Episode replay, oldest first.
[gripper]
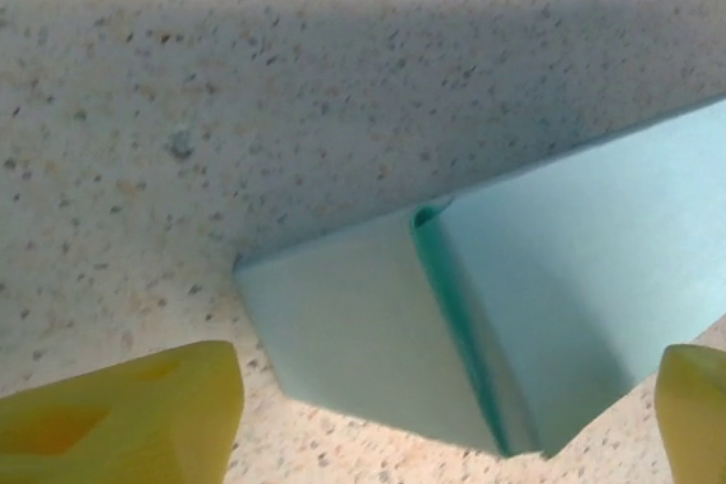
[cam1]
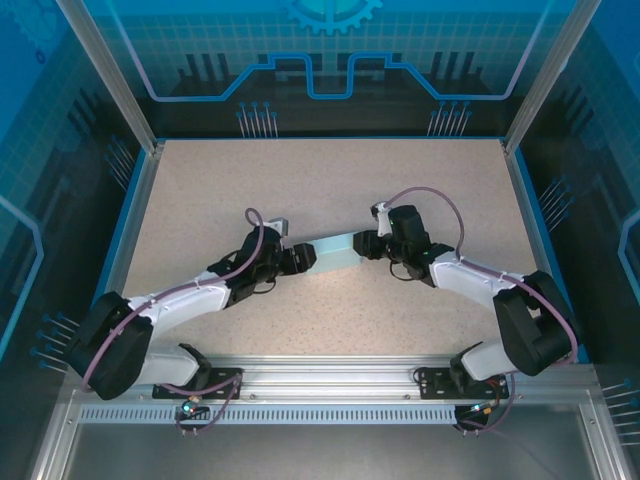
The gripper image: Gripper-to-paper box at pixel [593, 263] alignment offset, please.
Right: 2.5 centimetres, up: 0.8 centimetres.
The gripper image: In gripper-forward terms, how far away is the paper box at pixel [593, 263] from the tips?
1.7 centimetres.
